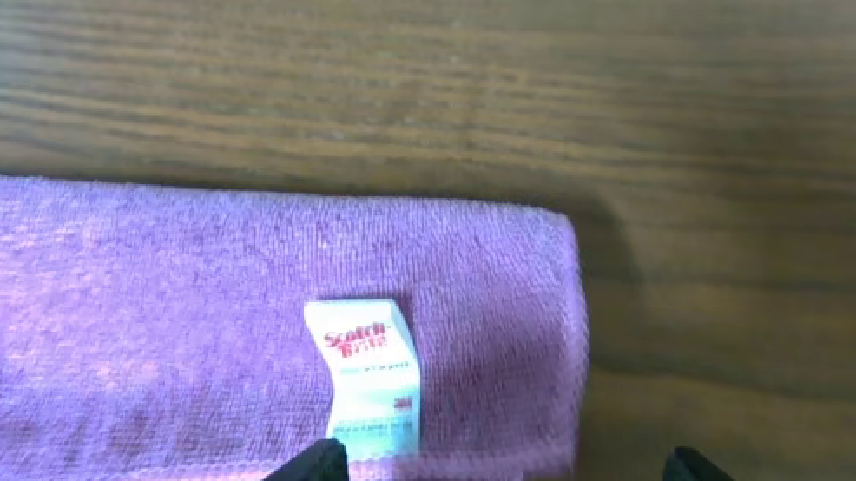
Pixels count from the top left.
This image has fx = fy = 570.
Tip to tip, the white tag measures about 3.3 centimetres.
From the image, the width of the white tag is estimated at 1.9 centimetres.
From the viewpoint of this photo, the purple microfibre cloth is 13.1 centimetres away.
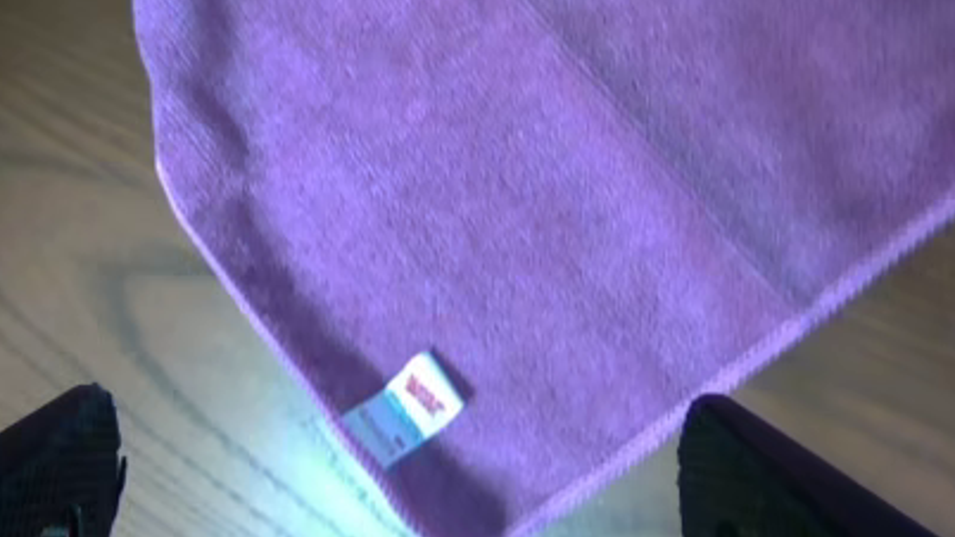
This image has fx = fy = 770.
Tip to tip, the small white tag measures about 3.6 centimetres.
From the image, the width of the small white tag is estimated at 1.9 centimetres.
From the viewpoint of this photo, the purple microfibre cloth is 23.1 centimetres away.
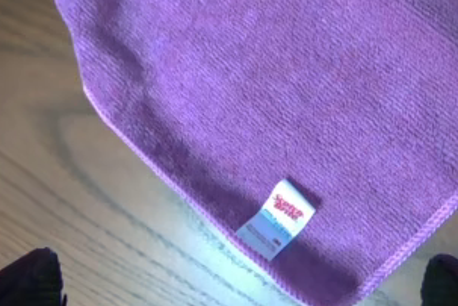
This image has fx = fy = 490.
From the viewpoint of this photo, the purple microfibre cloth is 21.6 centimetres away.
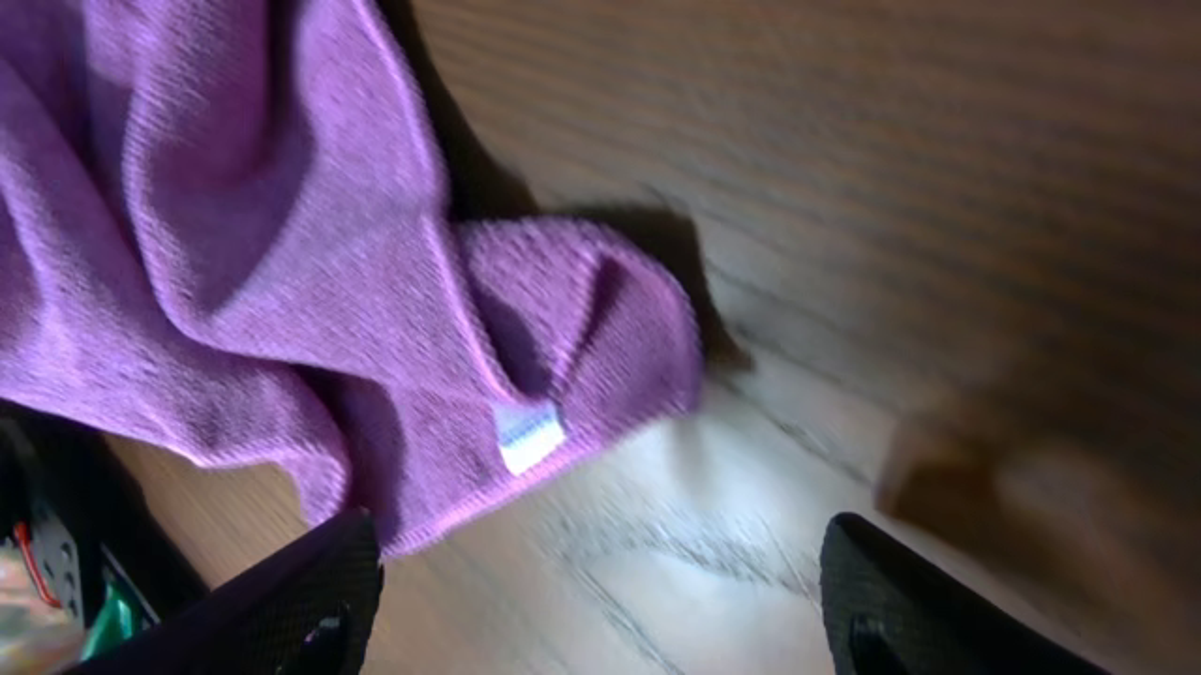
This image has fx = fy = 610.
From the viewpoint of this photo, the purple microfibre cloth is 15.0 centimetres away.
